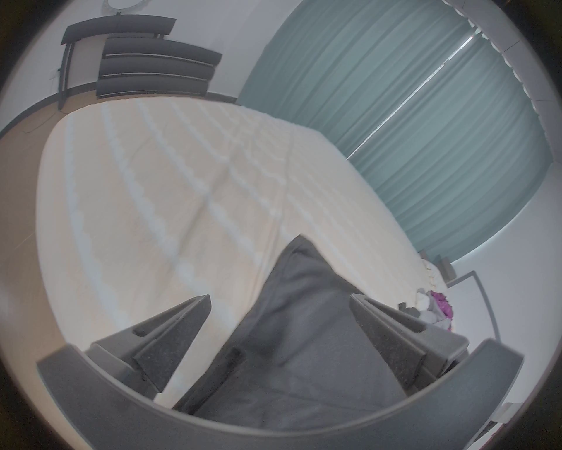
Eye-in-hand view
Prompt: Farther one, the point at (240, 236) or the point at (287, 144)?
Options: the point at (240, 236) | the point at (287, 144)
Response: the point at (287, 144)

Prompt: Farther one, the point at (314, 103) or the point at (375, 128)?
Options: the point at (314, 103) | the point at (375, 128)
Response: the point at (314, 103)

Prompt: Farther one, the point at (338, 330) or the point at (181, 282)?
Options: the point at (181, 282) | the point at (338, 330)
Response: the point at (338, 330)

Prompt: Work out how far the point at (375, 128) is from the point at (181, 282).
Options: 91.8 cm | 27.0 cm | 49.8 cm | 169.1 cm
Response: 169.1 cm

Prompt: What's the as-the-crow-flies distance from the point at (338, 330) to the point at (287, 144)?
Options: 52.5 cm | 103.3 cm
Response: 52.5 cm

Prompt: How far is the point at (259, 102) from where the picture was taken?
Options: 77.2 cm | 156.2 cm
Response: 156.2 cm

